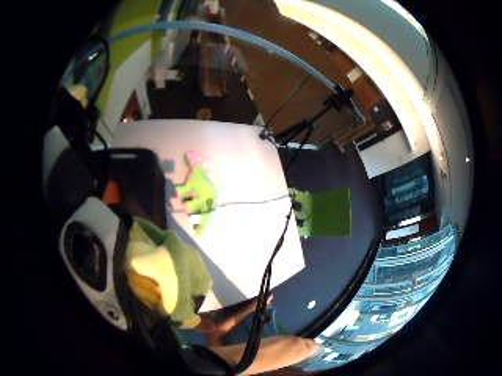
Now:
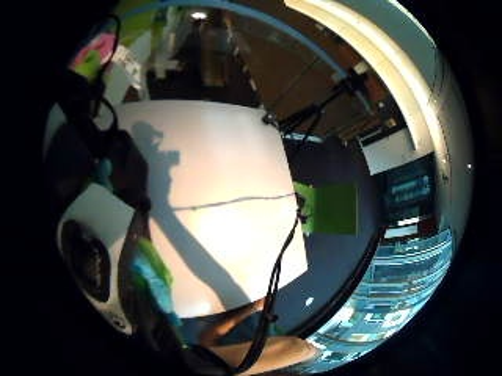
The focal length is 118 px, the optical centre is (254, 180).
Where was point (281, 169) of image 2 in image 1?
[278, 179]
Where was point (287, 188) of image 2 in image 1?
[284, 195]
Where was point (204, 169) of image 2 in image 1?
[218, 182]
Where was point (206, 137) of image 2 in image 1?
[218, 155]
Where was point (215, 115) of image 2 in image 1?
[224, 136]
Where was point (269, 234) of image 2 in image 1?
[270, 232]
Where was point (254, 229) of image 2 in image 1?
[258, 228]
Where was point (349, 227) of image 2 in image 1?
[342, 227]
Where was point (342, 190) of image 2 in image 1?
[335, 194]
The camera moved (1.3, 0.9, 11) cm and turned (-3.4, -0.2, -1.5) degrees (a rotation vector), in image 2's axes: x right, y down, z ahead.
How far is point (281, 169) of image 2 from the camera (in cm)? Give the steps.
Same point in image 1: (278, 179)
Lens distortion: small
Corrected for the turn = (278, 179) rotated by (3.4, 0.2, 1.5) degrees = (279, 173)
Shift in y = 173 - 169 = 4 px, too small to triangulate
Depth ≈ 48.5 cm
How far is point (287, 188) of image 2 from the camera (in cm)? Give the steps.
Same point in image 1: (284, 195)
Lens distortion: small
Corrected for the turn = (284, 195) rotated by (3.4, 0.2, 1.5) degrees = (284, 189)
Shift in x = 284 - 287 = -3 px, too small to triangulate
Depth ≈ 48.3 cm
